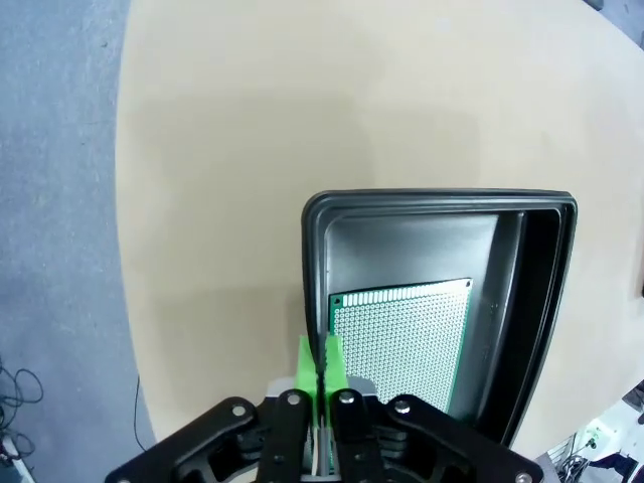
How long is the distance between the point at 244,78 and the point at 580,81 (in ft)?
1.06

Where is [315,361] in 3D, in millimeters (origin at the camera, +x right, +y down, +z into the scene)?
(-3, 42, 128)

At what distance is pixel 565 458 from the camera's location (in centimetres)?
67.4

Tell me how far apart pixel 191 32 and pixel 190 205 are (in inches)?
3.98

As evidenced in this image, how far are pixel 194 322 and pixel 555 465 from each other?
1001mm

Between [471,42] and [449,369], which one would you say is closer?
[449,369]

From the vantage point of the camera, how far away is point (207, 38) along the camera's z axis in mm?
176

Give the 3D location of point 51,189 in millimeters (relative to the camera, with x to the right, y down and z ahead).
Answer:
(-805, -167, 852)

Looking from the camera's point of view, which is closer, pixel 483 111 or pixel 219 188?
pixel 219 188

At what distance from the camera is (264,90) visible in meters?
0.19

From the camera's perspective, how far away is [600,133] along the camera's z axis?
0.968 ft

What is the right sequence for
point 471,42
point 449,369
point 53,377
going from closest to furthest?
point 449,369, point 471,42, point 53,377

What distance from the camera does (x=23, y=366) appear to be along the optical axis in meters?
0.91

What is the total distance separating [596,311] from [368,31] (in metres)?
0.40

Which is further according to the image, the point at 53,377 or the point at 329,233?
the point at 53,377

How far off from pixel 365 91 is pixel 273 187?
84mm

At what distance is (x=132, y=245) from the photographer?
0.611ft

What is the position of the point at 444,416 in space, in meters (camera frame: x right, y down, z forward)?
(0.036, 0.050, 0.095)

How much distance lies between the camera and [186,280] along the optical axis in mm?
200

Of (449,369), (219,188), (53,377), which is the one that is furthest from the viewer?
(53,377)

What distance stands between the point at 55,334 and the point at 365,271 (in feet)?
4.02

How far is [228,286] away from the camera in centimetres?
20.9

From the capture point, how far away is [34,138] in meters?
0.80
